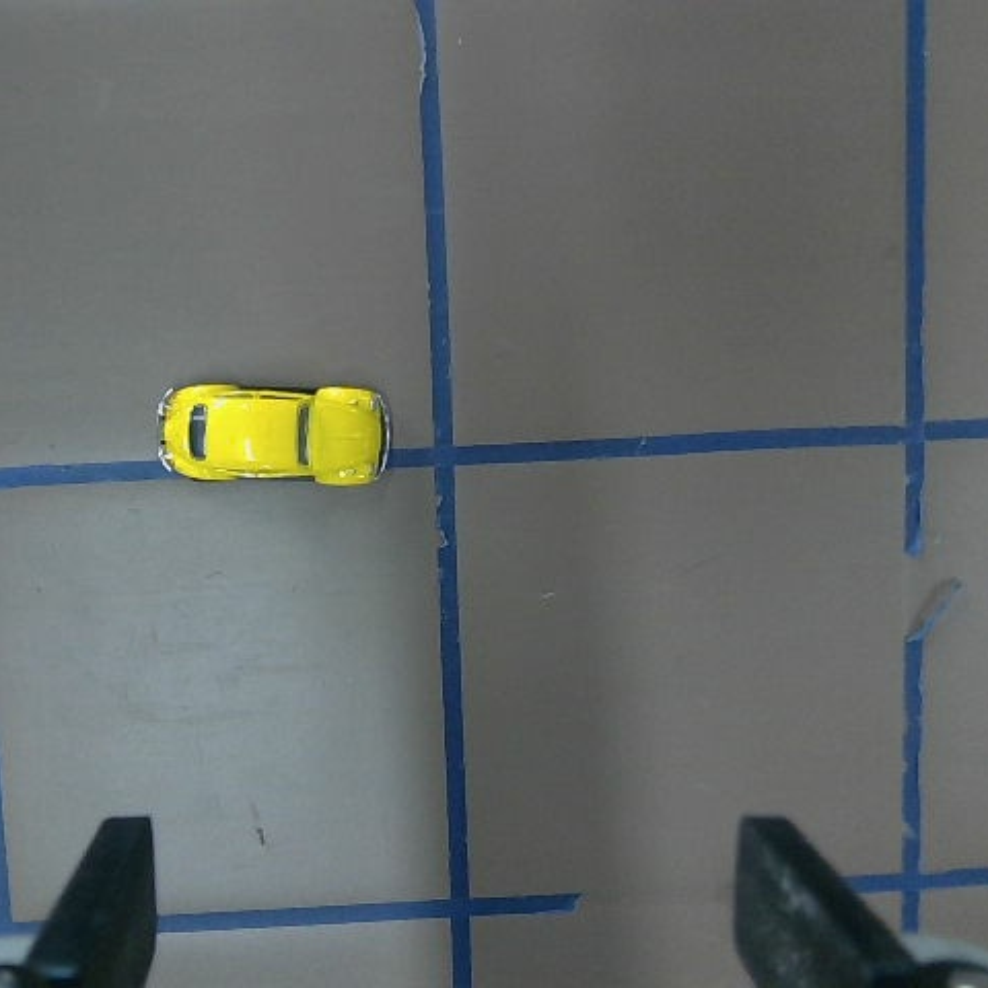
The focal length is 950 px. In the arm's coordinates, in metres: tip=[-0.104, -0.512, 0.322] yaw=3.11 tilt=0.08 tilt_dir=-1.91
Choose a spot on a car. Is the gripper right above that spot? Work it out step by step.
Car: at (219, 431)
Spot straight below the gripper: (378, 585)
Error right in the image ≈ -0.074 m
Error up in the image ≈ 0.080 m
Image right, in the arm's axes = (cos(yaw), sin(yaw)) = (cos(3.11), sin(3.11)) = (-1.000, 0.032)
Image up, in the arm's axes = (-sin(yaw), cos(yaw)) = (-0.032, -1.000)
Move = error right × image right + error up × image up = -0.074 × (-1.000, 0.032) + 0.080 × (-0.032, -1.000) = (0.071, -0.082) m
Goal = tip + move = (-0.104, -0.512) + (0.071, -0.082) = (-0.033, -0.594) m
Distance to move = √(0.071² + (-0.082)²) = 0.108 m
Lined up (within 0.02 m)? 0.108 ≥ 0.02, so no
